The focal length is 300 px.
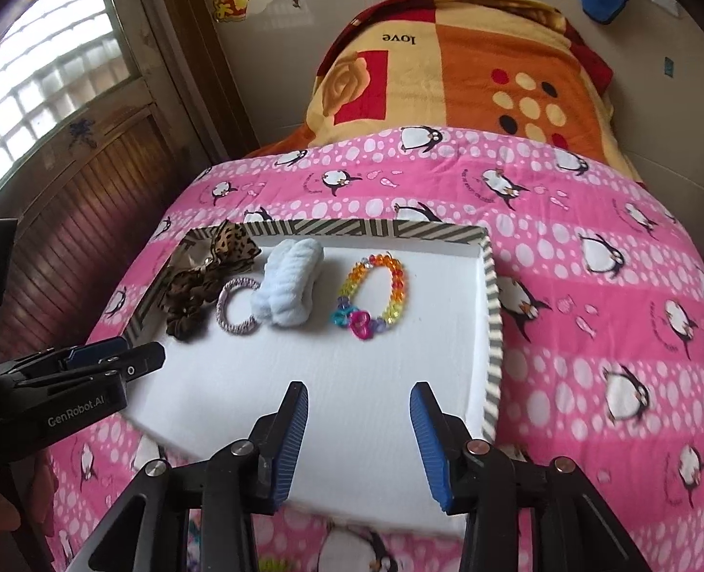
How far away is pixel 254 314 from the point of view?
23.7 centimetres

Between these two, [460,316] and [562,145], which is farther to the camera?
[562,145]

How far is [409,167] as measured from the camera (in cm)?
32.4

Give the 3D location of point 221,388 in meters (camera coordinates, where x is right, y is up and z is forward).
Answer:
(-0.108, -0.082, 0.219)

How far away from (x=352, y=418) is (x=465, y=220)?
8.08 inches

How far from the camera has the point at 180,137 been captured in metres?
0.538

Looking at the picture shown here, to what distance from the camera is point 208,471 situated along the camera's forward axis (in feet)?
0.199

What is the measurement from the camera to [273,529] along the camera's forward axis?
14.2 centimetres

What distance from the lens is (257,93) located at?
0.614 m

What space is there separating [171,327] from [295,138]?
16.78 inches

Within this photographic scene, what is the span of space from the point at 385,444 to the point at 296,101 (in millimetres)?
725

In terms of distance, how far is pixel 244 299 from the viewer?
0.276 m

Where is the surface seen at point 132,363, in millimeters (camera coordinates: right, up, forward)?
(-134, -43, 141)

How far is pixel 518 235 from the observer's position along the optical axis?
25.2 centimetres

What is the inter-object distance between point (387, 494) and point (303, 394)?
0.334ft

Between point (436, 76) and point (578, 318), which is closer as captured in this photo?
point (578, 318)

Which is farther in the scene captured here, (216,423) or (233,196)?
(233,196)

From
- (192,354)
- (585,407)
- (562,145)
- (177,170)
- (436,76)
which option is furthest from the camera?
(177,170)

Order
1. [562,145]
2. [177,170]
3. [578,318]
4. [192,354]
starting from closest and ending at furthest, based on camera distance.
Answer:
1. [578,318]
2. [192,354]
3. [562,145]
4. [177,170]

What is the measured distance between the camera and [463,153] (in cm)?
30.9

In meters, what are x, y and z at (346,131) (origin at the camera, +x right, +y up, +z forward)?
(-0.008, 0.225, 0.394)

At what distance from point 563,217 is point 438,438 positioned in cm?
28.2

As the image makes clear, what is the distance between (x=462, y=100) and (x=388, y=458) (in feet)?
1.415
